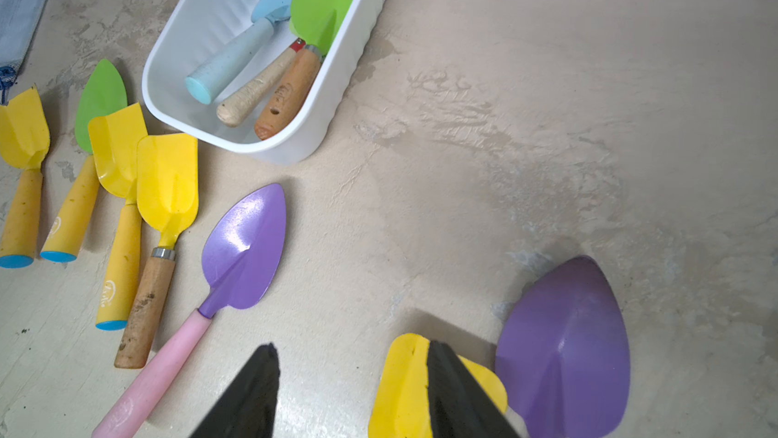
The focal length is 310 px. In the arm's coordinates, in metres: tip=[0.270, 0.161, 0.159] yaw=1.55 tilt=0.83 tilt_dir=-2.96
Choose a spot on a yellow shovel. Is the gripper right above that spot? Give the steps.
Yellow shovel: at (396, 396)
Going straight down, the gripper lands at: (392, 332)
Error right in the image ≈ 0.002 m
Error up in the image ≈ -0.037 m
Image right, in the arm's axes = (cos(yaw), sin(yaw)) = (cos(1.55), sin(1.55)) = (0.021, 1.000)
Image up, in the arm's axes = (-sin(yaw), cos(yaw)) = (-1.000, 0.021)
Move = error right × image right + error up × image up = 0.002 × (0.021, 1.000) + (-0.037) × (-1.000, 0.021) = (0.037, 0.001) m
New position = tip + move = (0.270, 0.161) + (0.037, 0.001) = (0.307, 0.162) m
Distance to move = √(0.037² + 0.001²) = 0.037 m
Lined up (within 0.02 m)? 0.037 ≥ 0.02, so no
